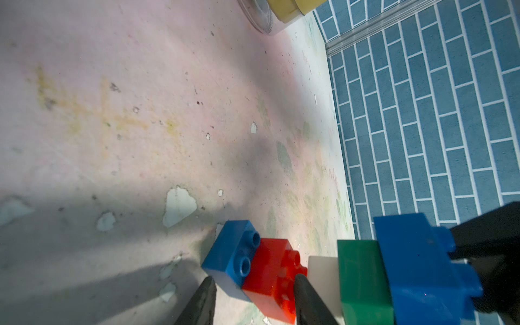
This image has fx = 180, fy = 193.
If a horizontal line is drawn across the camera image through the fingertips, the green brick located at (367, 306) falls below it.
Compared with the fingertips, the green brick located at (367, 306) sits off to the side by 2 inches to the right.
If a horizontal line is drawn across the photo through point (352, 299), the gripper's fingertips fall above it.
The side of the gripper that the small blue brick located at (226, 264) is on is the left.
